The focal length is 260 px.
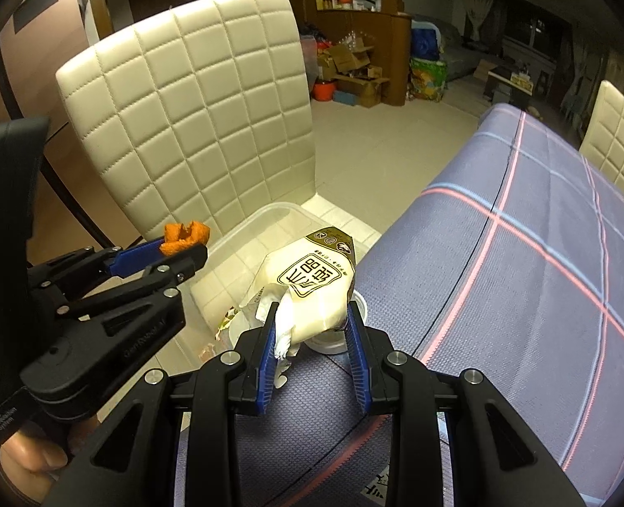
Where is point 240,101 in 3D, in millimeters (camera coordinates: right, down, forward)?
(-118, -247, 350)

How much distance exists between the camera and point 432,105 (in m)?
1.943

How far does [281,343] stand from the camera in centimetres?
9.6

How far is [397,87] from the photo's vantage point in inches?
69.39

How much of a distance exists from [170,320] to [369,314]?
0.345 ft

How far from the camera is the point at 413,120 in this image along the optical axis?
5.741ft

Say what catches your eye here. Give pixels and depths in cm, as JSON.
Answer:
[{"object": "cream snack bag", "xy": [314, 284], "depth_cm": 10.9}, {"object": "bin", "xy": [272, 213], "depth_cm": 40.5}, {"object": "peel", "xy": [186, 237], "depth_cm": 16.9}]

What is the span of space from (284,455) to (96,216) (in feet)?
5.582

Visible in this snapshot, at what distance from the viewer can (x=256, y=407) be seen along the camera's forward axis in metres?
0.062

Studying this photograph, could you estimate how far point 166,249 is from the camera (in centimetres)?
15.5

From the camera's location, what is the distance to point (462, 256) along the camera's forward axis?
15.7 cm

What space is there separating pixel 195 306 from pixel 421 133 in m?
1.873

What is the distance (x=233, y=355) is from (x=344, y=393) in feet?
0.232

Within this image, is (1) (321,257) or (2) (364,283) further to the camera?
(2) (364,283)

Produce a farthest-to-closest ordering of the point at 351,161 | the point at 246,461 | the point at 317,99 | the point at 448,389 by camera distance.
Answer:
1. the point at 317,99
2. the point at 351,161
3. the point at 246,461
4. the point at 448,389

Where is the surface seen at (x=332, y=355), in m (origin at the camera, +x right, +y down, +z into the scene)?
(0.011, 0.055, 0.131)

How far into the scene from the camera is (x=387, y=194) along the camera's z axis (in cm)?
129.5

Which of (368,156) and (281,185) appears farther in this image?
(368,156)
